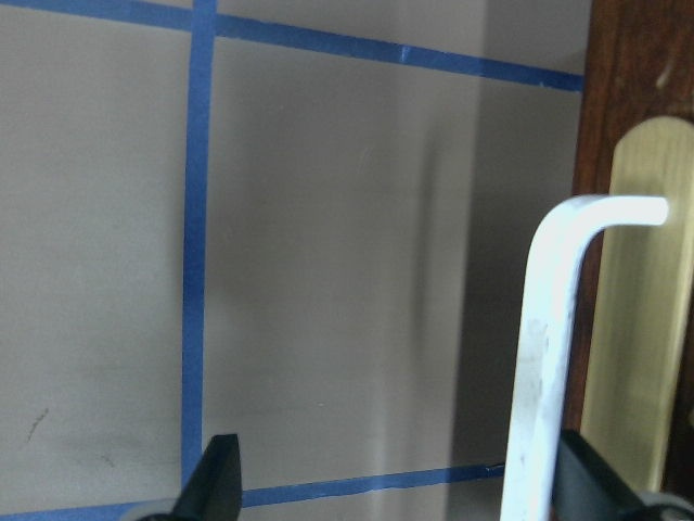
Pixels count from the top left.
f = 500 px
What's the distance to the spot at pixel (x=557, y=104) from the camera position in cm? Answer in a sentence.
The z-distance from the camera to the spot at pixel (x=557, y=104) is 29 centimetres.
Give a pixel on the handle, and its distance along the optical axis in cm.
(x=548, y=359), 13 centimetres
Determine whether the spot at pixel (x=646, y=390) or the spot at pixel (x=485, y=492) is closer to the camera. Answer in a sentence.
Of the spot at pixel (x=646, y=390) and the spot at pixel (x=485, y=492), the one in front from the camera's view is the spot at pixel (x=646, y=390).
